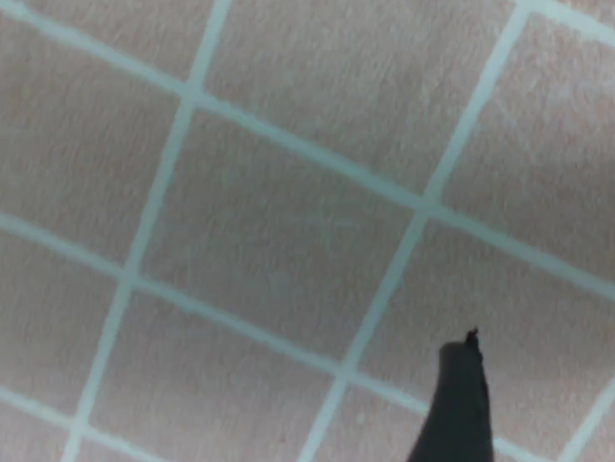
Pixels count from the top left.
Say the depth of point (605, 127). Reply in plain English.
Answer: The camera is 13.0 cm from point (605, 127).
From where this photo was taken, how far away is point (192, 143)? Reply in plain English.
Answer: It's about 14.7 cm away.
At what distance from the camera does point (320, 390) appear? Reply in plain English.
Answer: That's 16.0 cm.
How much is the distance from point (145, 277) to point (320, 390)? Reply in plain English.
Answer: Roughly 4.4 cm.
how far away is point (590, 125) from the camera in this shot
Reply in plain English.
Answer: 13.1 cm.
